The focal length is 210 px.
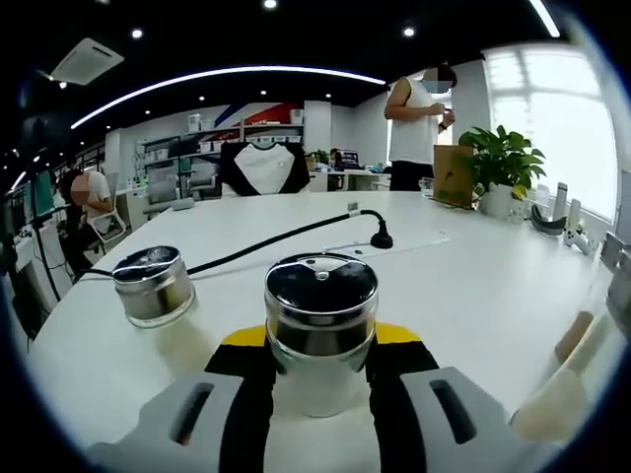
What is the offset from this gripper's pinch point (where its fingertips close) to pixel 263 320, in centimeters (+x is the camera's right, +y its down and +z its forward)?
(-4.8, 2.4, 3.9)

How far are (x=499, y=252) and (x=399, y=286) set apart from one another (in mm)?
264

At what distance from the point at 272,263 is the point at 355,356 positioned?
0.676 feet

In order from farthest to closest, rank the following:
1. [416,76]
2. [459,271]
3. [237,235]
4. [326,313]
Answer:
[416,76]
[237,235]
[459,271]
[326,313]

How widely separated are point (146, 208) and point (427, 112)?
316.4cm

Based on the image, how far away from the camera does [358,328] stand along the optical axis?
69mm

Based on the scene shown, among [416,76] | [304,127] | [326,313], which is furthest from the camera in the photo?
[304,127]

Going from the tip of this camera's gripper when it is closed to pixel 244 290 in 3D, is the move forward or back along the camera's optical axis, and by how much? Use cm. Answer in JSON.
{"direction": "forward", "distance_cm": 8.0}

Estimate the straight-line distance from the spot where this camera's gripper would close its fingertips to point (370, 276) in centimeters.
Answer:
5.9

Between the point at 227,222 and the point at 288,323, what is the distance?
0.435 m

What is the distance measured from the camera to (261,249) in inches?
11.92

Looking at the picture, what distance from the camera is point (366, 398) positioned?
9.5 centimetres

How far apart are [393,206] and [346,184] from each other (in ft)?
11.054

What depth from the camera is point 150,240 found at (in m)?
0.317

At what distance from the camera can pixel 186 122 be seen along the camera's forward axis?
3.674 m

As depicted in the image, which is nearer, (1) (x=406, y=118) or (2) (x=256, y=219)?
(2) (x=256, y=219)

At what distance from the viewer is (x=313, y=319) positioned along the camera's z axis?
6.2 centimetres

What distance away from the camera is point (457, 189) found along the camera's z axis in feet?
2.192

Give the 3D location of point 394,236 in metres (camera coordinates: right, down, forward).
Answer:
(0.134, 0.003, 0.371)

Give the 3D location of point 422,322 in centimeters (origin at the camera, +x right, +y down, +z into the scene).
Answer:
(8.9, 7.9, 15.7)

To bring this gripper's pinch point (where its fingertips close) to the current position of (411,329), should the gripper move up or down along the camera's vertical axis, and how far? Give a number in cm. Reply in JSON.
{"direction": "down", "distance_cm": 3.0}

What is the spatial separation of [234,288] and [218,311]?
4.2 centimetres

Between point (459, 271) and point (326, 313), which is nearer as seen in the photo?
point (326, 313)

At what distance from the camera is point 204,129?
373.7 centimetres

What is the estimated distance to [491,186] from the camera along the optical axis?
56.1cm

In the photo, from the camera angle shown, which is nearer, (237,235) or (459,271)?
(459,271)

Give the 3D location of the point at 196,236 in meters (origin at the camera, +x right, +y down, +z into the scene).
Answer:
(-0.244, 0.005, 0.350)
